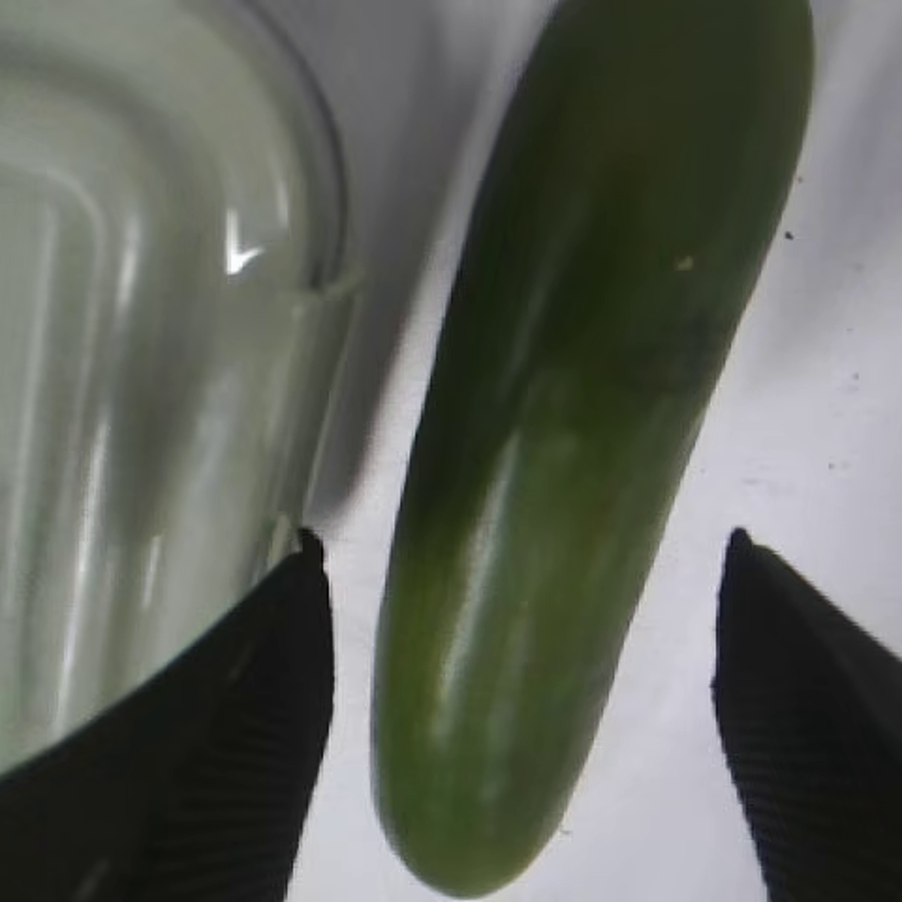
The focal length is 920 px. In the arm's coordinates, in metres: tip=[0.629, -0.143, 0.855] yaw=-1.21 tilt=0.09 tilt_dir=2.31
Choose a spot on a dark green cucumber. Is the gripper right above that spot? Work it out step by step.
Dark green cucumber: pixel (643, 168)
Where the gripper would land: (530, 548)
Gap right in the picture ~ 0.013 m
Gap up in the picture ~ 0.054 m
Picture right, in the arm's axes = (cos(yaw), sin(yaw)) = (cos(-1.21), sin(-1.21)) = (0.353, -0.936)
Picture up, in the arm's axes = (-sin(yaw), cos(yaw)) = (0.936, 0.353)
Move = gap right * picture right + gap up * picture up = 0.013 * (0.353, -0.936) + 0.054 * (0.936, 0.353) = (0.055, 0.007) m
Goal = tip + move = (0.629, -0.143) + (0.055, 0.007) = (0.684, -0.136) m
Length of the move = sqrt(0.055**2 + 0.007**2) = 0.055 m
Lined up (within 0.02 m)? 0.055 >= 0.02, so no
